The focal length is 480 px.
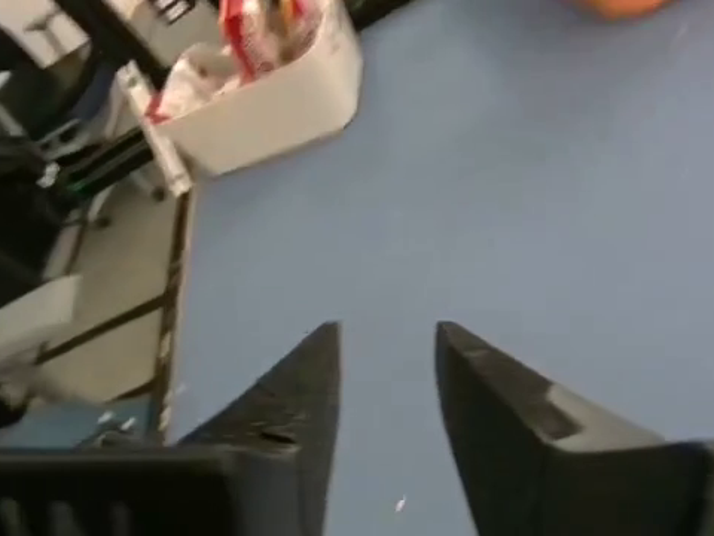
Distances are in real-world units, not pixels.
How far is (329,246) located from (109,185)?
1.393 ft

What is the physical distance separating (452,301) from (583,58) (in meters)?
0.21

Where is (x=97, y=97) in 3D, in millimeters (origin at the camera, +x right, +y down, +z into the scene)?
(-1122, -736, 2062)

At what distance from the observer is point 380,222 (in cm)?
35.6

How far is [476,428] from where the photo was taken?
0.265 feet

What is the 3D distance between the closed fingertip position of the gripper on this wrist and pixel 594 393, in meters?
0.16

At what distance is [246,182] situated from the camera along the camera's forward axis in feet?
1.56

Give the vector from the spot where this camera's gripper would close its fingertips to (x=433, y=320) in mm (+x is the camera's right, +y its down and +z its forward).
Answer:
(36, 14, 182)

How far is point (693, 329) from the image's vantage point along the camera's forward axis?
0.733 ft

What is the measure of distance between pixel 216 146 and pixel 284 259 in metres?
0.15

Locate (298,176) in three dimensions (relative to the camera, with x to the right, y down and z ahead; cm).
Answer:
(-5.3, -8.3, 43.7)

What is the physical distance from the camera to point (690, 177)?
26.2 centimetres

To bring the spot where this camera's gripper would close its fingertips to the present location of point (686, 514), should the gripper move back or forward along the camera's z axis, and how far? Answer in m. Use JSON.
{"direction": "back", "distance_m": 0.071}

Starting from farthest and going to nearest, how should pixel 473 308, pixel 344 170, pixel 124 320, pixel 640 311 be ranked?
1. pixel 124 320
2. pixel 344 170
3. pixel 473 308
4. pixel 640 311

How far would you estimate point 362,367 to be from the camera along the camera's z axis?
29.8cm

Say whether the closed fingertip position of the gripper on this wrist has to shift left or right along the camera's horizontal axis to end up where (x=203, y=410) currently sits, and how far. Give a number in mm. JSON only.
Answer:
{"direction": "left", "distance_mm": 118}

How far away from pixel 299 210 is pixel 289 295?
84 mm

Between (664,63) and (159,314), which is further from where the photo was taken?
(159,314)

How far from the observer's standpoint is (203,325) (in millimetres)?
390

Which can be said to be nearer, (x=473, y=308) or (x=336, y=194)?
(x=473, y=308)

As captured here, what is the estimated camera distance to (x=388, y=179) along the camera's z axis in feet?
1.23

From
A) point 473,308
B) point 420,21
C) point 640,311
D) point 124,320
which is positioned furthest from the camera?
point 124,320

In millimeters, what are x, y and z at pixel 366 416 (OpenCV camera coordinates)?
(5, 85, 279)

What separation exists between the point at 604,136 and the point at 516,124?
2.43 inches

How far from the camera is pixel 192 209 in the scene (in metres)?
0.50

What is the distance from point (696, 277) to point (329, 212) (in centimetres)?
24.8

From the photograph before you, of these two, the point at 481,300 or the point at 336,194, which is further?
the point at 336,194
